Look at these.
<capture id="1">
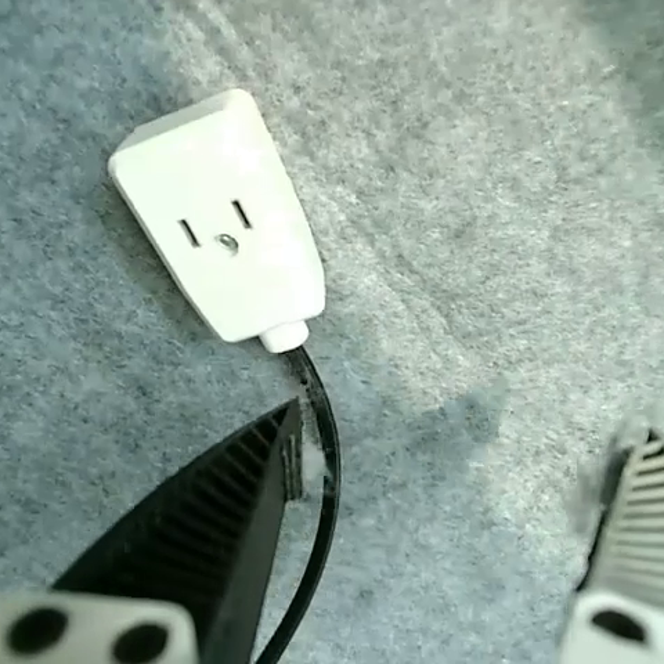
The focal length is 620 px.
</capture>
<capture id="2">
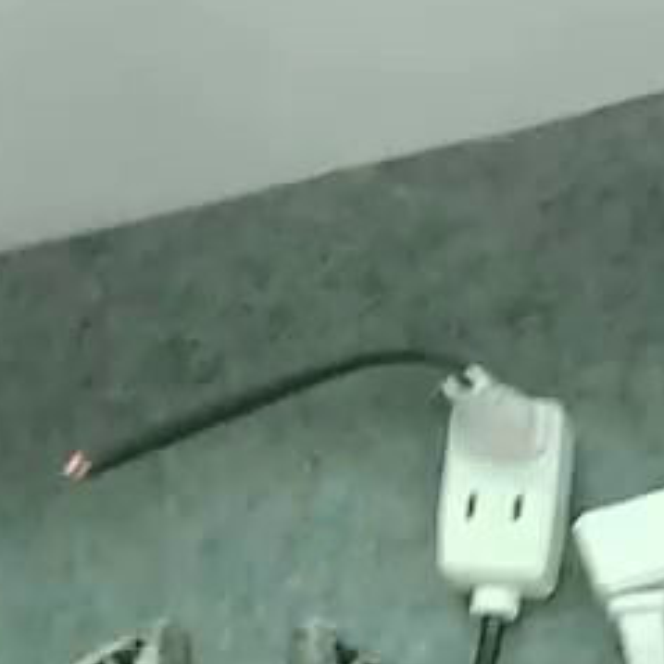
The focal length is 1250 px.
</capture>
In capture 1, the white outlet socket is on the left.
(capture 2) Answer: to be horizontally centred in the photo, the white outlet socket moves left.
